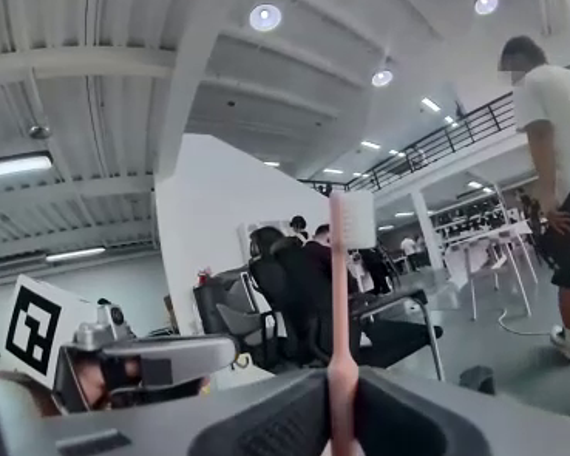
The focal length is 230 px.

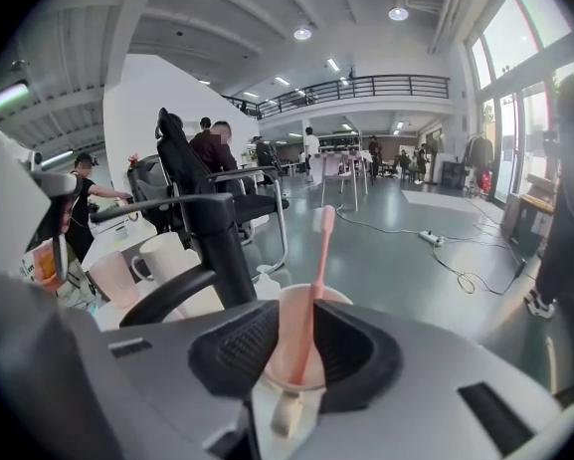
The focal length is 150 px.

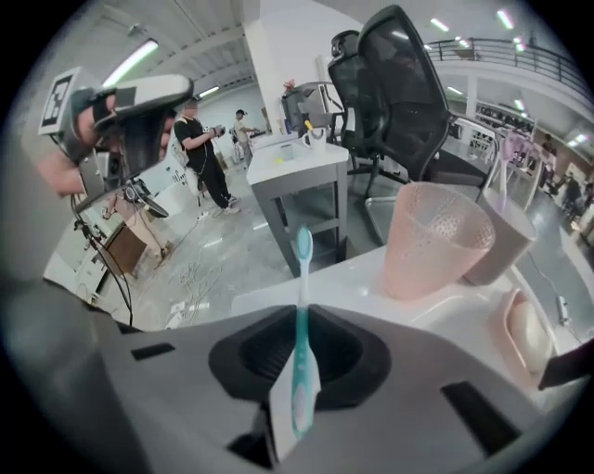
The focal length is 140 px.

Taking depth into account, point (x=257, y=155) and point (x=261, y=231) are 91 centimetres apart.
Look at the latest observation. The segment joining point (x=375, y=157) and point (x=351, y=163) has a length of 53 centimetres.
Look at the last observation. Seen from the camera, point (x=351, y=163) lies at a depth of 148 centimetres.
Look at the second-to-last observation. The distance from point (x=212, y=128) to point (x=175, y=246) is 140 centimetres.
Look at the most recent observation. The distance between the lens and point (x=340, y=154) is 50 centimetres.
